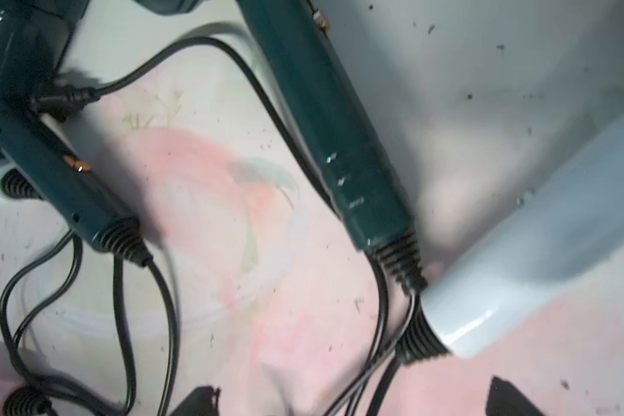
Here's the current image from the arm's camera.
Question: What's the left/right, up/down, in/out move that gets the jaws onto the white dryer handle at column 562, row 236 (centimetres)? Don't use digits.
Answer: Right by eight centimetres / up by two centimetres / forward by four centimetres.

